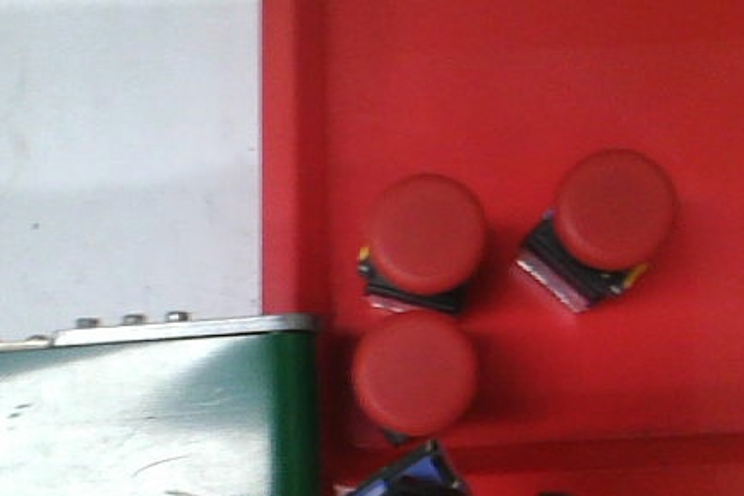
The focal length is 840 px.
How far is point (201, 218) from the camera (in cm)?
33.8
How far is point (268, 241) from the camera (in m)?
0.302
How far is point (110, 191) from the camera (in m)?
0.341
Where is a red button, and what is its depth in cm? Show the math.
Position in the image: (616, 201)
Edge pixels: (580, 260), (647, 159)
Apparent size = sqrt((647 - 580)^2 + (260 - 159)^2) = 121 px
True size ≈ 3.7 cm
Distance from the camera = focal length * true size / apparent size = 840 * 3.7 / 121 = 25.7 cm
